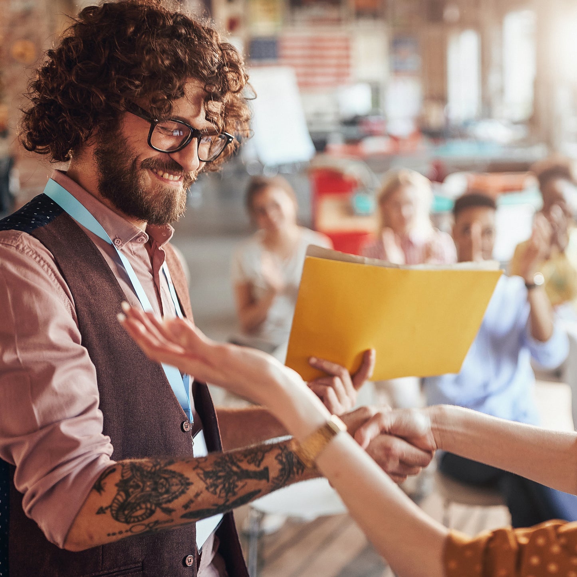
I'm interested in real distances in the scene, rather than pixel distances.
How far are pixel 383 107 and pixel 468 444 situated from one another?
1549cm

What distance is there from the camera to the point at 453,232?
8.93 feet

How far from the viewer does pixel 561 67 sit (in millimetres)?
7832

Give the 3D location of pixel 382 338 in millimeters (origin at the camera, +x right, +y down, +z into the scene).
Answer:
(190, 100, 1178)

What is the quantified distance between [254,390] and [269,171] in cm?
795

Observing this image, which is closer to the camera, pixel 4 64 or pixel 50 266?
pixel 50 266

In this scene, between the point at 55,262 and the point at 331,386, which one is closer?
the point at 55,262

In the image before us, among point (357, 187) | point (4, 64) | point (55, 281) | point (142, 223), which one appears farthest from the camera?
point (357, 187)

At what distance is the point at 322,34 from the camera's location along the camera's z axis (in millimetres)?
14688

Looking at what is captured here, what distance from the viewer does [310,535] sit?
8.10 feet

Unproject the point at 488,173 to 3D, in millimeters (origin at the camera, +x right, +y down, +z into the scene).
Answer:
(2516, -1448, 7324)

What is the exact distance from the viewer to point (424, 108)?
603 inches

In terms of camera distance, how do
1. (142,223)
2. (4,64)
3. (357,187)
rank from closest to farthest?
1. (142,223)
2. (4,64)
3. (357,187)

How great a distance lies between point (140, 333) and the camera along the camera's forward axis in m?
0.73

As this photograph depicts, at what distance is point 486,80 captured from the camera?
13062 mm

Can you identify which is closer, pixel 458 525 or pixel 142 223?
pixel 142 223

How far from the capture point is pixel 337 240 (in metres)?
4.95

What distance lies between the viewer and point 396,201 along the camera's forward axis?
11.1ft

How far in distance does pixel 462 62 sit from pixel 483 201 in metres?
14.5

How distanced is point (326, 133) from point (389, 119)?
3.07 meters

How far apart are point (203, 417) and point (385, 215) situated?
2487 mm

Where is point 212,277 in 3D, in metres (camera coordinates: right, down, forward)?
(-0.77, -0.11, 5.91)

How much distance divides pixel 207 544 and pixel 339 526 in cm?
153
